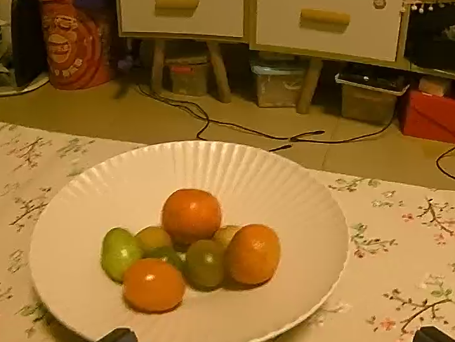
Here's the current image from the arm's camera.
Moving the green fruit located at (x=122, y=249) over to the orange located at (x=252, y=252) requires a horizontal shift in the frame to the right.
Which way the green fruit located at (x=122, y=249) moves to reach the white ribbed plate located at (x=256, y=186), left or right in the image: right.
Looking at the image, the white ribbed plate located at (x=256, y=186) is positioned relative to the green fruit located at (x=122, y=249) in this vertical direction: up.
